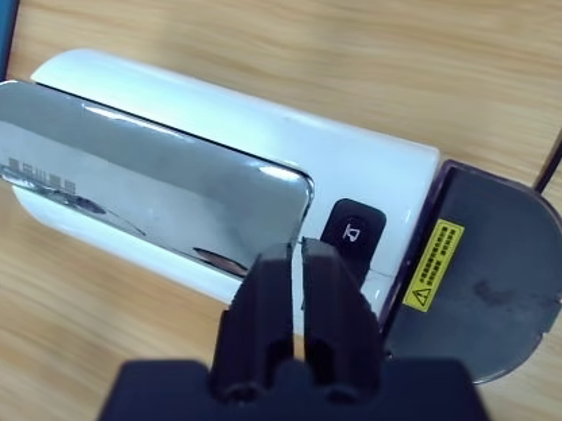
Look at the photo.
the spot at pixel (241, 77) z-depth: 40 cm
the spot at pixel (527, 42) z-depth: 32 cm
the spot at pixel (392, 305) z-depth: 19 cm
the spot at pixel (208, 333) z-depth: 41 cm
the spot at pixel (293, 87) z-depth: 38 cm
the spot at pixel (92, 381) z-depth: 46 cm
